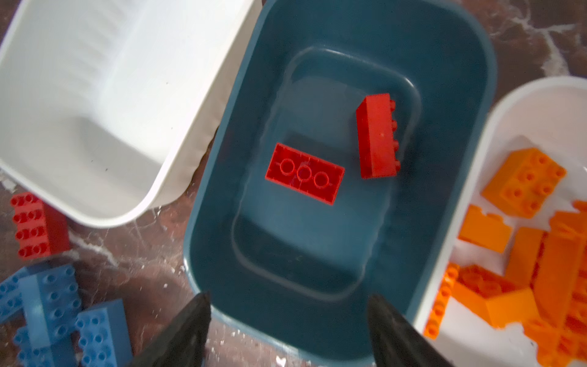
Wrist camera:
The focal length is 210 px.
is the blue brick located at (101, 324) left or right of the small red plastic brick located at (312, 176) in this picture?
(A) left
(B) right
A
Horizontal direction for moving the blue brick located at (101, 324) to the red lego located at (376, 124)? (left/right)
(A) left
(B) right
B
which way does the teal container located at (290, 259) need to move to get to the blue brick located at (101, 324)? left or right?
(A) right
(B) left
B
Say whether the red lego located at (376, 124) appears up or down from the teal container located at (290, 259) in the image.
(A) up
(B) down
A
